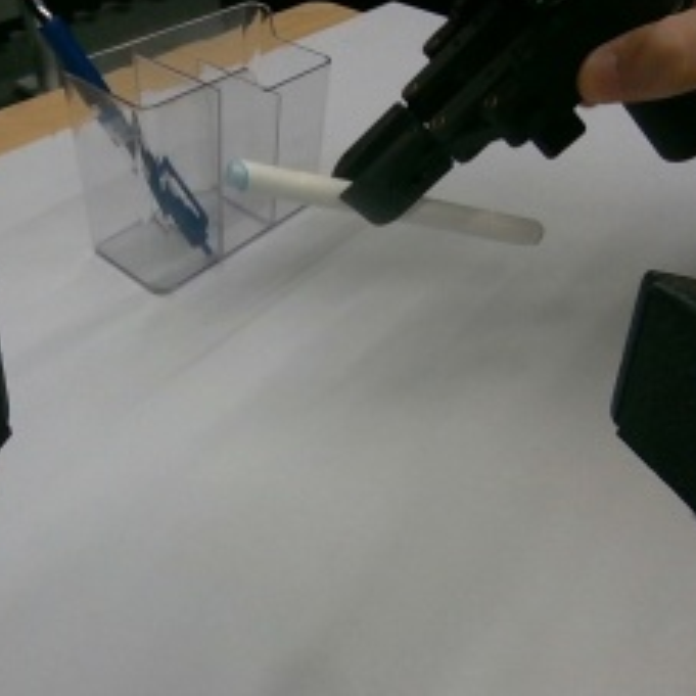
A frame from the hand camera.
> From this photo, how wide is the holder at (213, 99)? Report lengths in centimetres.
Around 13.2 cm across.
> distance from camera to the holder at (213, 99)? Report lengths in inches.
It's 11.5 in away.
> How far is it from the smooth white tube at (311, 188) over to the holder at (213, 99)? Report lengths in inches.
~2.6 in
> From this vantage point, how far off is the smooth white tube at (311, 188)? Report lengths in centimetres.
The smooth white tube at (311, 188) sits about 26.9 cm away.
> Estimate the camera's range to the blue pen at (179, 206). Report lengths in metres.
Around 0.315 m.
